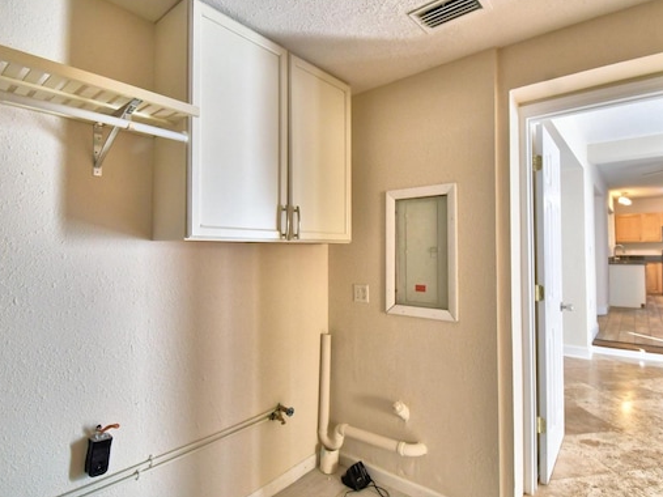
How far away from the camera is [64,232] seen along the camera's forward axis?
4.39ft

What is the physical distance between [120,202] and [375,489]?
6.72 ft

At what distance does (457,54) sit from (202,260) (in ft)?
5.51

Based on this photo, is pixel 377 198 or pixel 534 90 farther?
pixel 377 198

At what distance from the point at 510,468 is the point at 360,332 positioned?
104cm

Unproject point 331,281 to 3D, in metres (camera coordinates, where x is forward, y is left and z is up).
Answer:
(2.39, -0.01, -0.22)

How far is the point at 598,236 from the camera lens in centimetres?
633

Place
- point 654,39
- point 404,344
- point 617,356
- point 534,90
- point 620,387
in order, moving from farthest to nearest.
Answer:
1. point 617,356
2. point 620,387
3. point 404,344
4. point 534,90
5. point 654,39

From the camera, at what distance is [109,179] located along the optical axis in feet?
4.72

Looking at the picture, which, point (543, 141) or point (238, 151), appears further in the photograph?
point (543, 141)

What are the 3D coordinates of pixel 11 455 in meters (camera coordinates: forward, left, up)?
(1.24, 1.07, -0.69)

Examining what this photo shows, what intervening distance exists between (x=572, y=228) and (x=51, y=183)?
5200 mm

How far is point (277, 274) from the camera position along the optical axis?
2.07 m

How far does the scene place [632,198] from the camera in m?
8.61

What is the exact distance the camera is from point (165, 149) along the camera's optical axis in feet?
4.83

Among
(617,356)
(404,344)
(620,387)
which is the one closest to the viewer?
(404,344)

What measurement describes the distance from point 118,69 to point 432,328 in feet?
6.33

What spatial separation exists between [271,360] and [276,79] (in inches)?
59.2

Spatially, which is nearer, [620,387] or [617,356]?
[620,387]

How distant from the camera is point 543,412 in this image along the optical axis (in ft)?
6.27

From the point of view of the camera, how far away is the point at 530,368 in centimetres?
181

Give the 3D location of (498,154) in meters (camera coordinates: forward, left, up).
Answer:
(1.74, -0.86, 0.48)

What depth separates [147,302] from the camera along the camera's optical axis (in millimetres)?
1543
